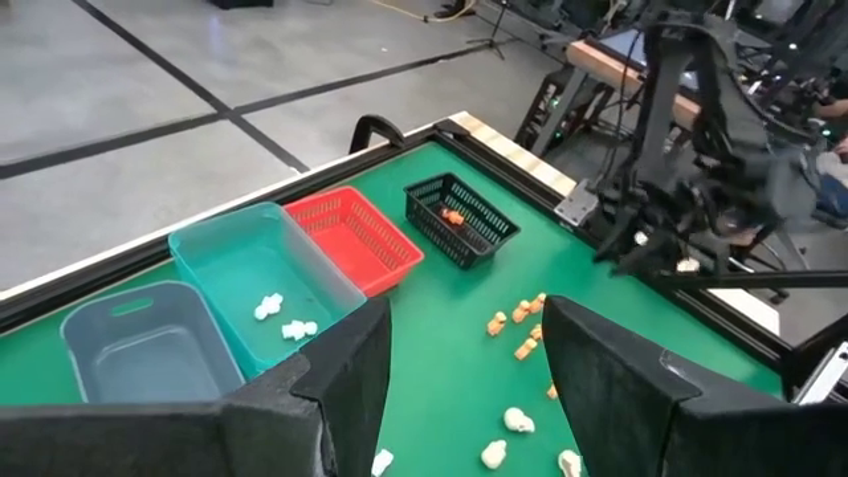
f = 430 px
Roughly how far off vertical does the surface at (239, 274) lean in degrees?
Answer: 88
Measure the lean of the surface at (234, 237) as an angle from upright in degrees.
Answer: 9
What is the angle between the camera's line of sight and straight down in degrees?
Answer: 49
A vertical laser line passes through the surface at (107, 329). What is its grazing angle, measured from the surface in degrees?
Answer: 15
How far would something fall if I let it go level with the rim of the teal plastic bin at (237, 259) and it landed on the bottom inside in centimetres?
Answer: 5.6
